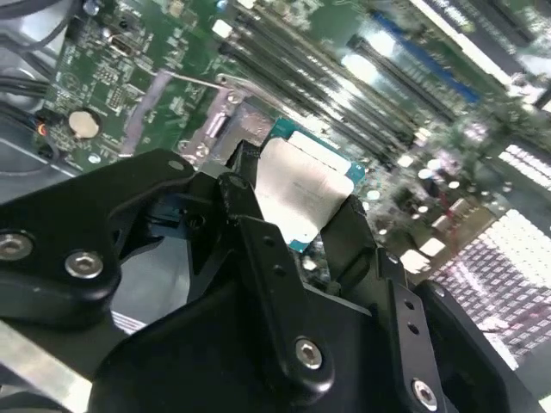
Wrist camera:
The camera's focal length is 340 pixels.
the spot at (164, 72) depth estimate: 22.7 cm
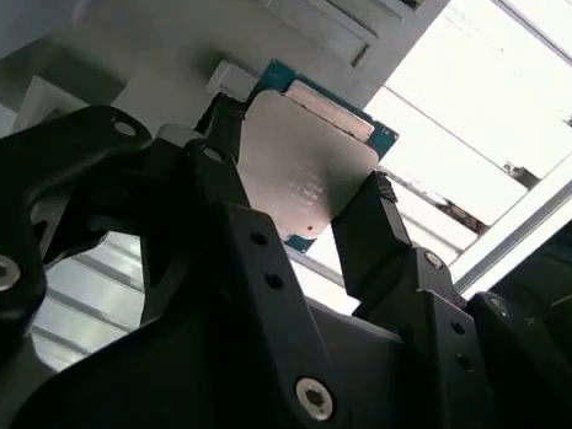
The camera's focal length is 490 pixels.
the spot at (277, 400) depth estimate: 6.2 cm
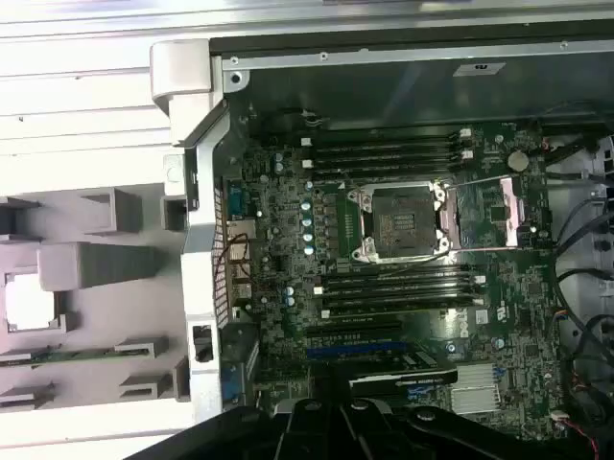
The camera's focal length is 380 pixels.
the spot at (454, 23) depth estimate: 39.2 cm
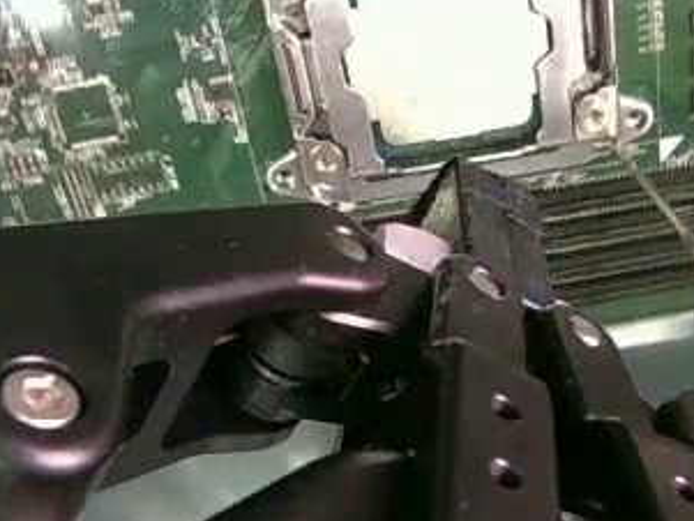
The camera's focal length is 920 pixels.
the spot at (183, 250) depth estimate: 10.0 cm
